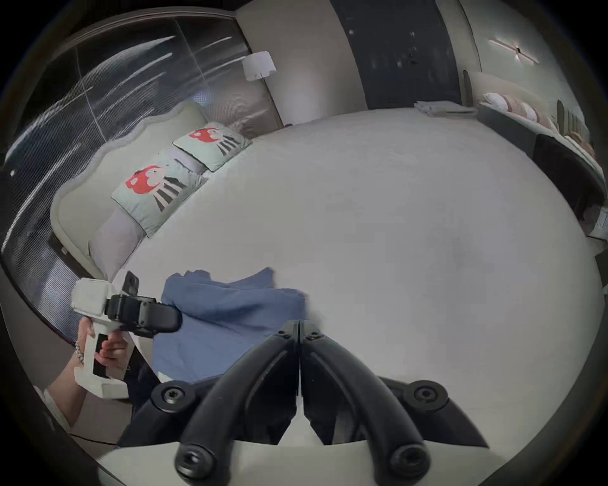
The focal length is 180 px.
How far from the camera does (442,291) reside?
15.6cm

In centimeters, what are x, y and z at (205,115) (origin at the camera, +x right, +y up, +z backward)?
(-91.2, 119.2, -123.2)

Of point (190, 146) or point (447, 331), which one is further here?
point (190, 146)

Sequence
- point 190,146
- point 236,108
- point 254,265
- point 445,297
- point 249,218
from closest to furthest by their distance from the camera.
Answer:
point 445,297 < point 254,265 < point 249,218 < point 190,146 < point 236,108

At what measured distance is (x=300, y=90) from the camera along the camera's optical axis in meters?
1.987

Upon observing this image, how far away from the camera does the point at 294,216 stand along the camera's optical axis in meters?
0.332

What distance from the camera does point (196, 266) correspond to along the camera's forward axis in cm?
33.8

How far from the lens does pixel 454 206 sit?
22.4 centimetres

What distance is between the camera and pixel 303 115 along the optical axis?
2294 millimetres

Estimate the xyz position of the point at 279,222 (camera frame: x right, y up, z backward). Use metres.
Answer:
(-0.047, 0.041, -0.336)

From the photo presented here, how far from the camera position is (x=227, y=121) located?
1.556 metres

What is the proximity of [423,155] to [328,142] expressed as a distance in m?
0.344

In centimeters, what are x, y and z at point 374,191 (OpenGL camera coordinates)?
(13.0, 9.7, -30.9)

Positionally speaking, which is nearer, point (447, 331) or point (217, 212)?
point (447, 331)

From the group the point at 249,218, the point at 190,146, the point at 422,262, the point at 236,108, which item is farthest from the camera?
the point at 236,108

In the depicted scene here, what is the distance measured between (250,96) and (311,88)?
0.874 metres

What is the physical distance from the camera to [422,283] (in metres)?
0.172

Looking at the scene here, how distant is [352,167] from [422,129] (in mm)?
404

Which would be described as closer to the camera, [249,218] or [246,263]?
[246,263]

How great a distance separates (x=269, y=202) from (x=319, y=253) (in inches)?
8.43

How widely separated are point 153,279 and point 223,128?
1146mm

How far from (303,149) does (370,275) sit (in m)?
0.573

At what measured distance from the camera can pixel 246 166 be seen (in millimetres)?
706
